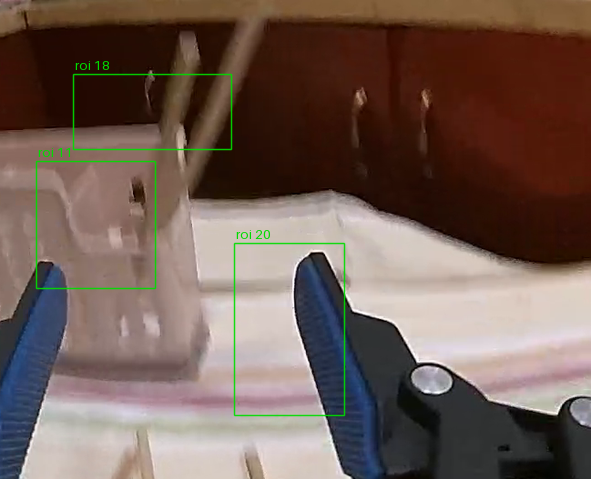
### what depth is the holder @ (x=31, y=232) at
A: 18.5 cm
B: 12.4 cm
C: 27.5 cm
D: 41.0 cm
C

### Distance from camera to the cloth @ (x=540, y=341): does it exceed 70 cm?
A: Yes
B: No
B

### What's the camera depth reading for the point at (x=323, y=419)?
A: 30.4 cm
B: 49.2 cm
A

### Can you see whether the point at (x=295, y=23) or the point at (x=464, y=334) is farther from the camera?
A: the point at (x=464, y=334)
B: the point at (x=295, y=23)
B

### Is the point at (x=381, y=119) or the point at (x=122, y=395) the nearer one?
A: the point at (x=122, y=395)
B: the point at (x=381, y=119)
A

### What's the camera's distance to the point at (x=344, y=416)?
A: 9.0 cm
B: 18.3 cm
A

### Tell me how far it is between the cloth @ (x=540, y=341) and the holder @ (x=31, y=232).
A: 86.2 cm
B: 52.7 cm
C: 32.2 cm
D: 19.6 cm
C

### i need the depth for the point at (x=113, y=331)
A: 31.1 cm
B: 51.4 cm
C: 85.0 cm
A

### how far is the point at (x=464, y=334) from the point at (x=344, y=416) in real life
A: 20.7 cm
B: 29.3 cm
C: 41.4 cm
B

